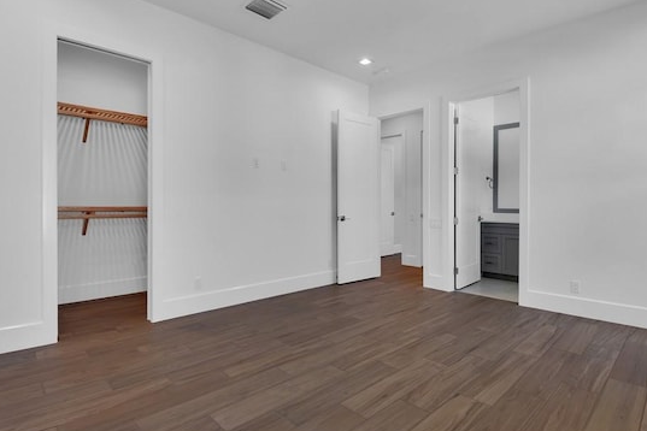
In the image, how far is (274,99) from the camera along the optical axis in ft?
13.9

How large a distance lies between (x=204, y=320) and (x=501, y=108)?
5.00 metres

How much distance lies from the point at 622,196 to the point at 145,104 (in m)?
5.21

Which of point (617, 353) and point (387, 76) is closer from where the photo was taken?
point (617, 353)

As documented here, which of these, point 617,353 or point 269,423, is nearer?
point 269,423

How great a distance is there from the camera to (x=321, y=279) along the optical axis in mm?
4820

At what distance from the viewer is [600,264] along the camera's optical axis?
3.45 meters

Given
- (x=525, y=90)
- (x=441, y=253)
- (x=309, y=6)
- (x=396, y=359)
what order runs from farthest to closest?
(x=441, y=253) > (x=525, y=90) > (x=309, y=6) > (x=396, y=359)

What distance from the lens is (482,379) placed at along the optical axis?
2.28 meters

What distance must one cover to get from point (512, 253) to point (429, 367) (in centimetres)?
328

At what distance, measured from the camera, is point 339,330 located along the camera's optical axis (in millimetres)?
3139

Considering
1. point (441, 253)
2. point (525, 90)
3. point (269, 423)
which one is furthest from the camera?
point (441, 253)

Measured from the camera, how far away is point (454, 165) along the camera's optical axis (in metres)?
4.53

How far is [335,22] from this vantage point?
3527 mm

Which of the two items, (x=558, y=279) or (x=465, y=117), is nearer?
(x=558, y=279)

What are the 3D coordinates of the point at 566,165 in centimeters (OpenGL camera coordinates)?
(242, 50, -361)

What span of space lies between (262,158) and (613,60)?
11.7 feet

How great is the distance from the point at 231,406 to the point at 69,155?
3.50 metres

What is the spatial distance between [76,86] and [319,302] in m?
3.62

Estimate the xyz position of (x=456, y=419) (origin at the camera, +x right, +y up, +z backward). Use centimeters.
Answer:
(67, -103, -186)

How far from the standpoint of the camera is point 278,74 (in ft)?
14.1

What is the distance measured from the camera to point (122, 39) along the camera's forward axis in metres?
3.09

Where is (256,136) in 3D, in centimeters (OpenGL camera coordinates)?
(-78, 91, -408)
